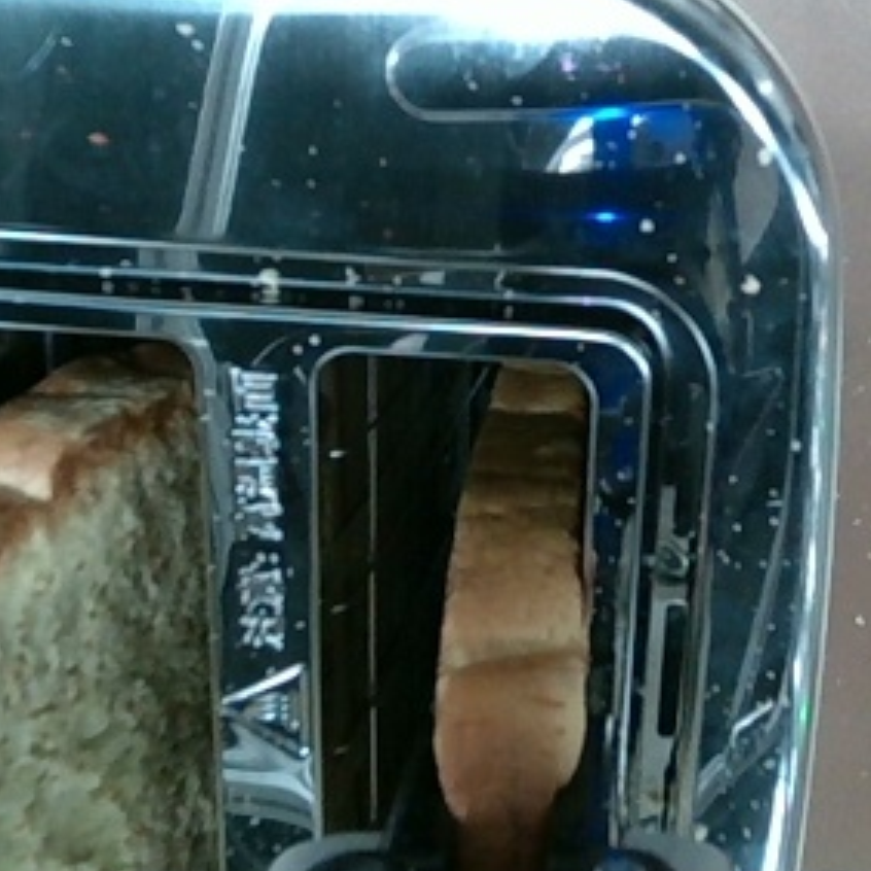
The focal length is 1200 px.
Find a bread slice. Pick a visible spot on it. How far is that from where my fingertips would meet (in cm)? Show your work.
Where the fingertips would meet: at (516, 783), depth: about 16.4 cm
Bread slice: at (508, 628), depth: about 14.3 cm
Ahead = object depth - fingertip depth = 14.3 - 16.4 = -2.1 cm
Right of the fingertips: about 0.0 cm
Down from the fingertips: about -2.7 cm
Total distance = sqrt(ahead^2 + right^2 + down^2) = sqrt((-2.1)^2 + 0.0^2 + (-2.7)^2) = 3.4 cm
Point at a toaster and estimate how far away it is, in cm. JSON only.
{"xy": [257, 381], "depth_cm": 15.3}
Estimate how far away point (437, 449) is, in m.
0.186
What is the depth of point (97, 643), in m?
0.166
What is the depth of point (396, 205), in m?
0.144
